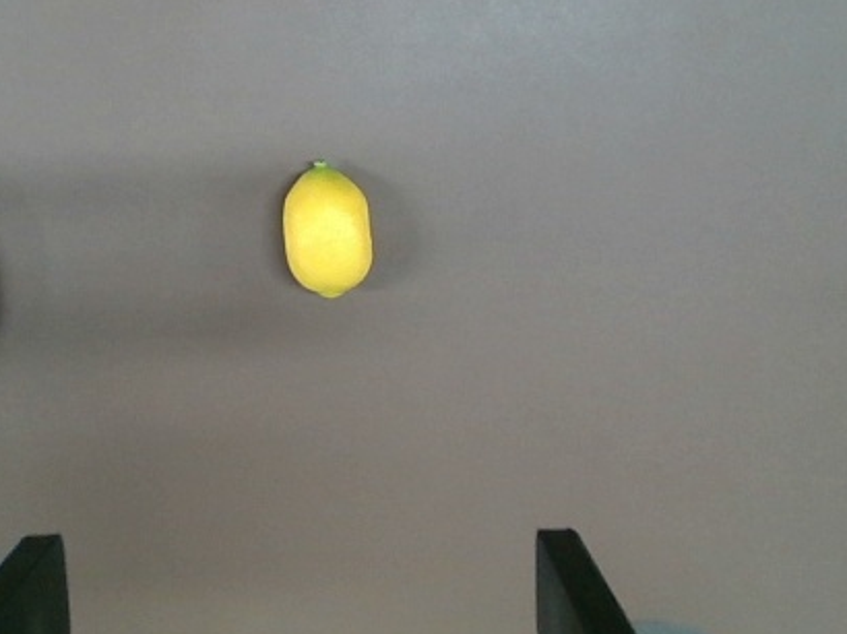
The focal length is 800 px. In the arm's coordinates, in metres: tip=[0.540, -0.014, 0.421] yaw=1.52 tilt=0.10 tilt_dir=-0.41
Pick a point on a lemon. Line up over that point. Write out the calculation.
Lemon: pixel (325, 207)
Spot straight below the gripper: (353, 225)
Gap right in the picture ≈ -0.018 m
Gap up in the picture ≈ 0.012 m
Picture right, in the arm's axes = (cos(yaw), sin(yaw)) = (cos(1.52), sin(1.52)) = (0.051, 0.999)
Picture up, in the arm's axes = (-sin(yaw), cos(yaw)) = (-0.999, 0.051)
Move = gap right * picture right + gap up * picture up = -0.018 * (0.051, 0.999) + 0.012 * (-0.999, 0.051) = (-0.013, -0.017) m
Target = tip + move = (0.540, -0.014) + (-0.013, -0.017) = (0.527, -0.031) m
Length of the move = sqrt((-0.013)^2 + (-0.017)^2) = 0.021 m
Lined up before moving (within 0.02 m)? 0.021 >= 0.02, so no
